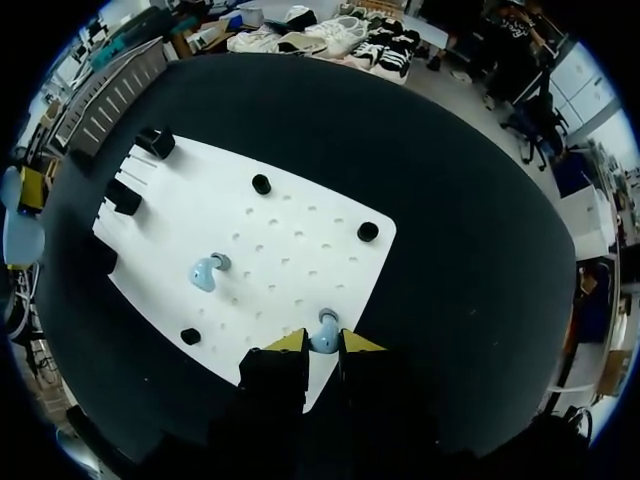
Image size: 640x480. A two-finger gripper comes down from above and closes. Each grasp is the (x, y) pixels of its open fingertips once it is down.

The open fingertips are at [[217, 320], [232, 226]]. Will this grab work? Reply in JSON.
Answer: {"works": true}

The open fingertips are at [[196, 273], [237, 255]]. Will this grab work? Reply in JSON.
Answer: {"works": true}

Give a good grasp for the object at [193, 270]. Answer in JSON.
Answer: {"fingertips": [[213, 305], [220, 238]]}

